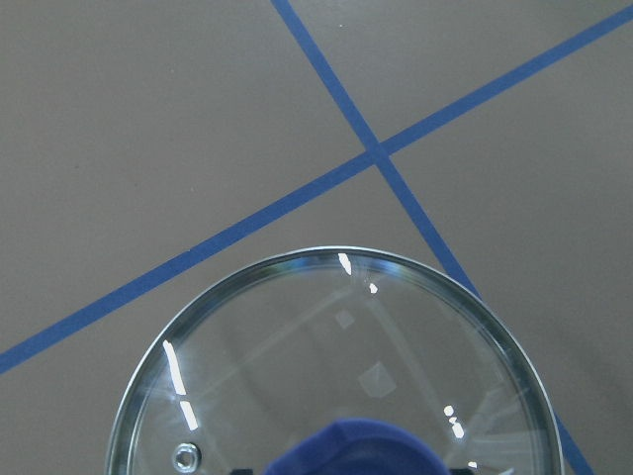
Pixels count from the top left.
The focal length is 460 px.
Please report the distance between the lens and the spot at (575, 269).
=> 295 mm
Which is the more distant of the spot at (103, 339) and the spot at (560, 184)?
=> The spot at (560, 184)
Give the depth of the spot at (102, 388) relative to the camera.
=> 255 mm
Estimate the distance between the camera and the spot at (20, 117).
=> 279 mm
Depth to the spot at (226, 294), please.
=> 210 mm
how about the spot at (135, 395), is it farther than 100 mm from the camera
=> Yes
Distance of the spot at (20, 117) relative to the spot at (226, 294)?
=> 185 mm
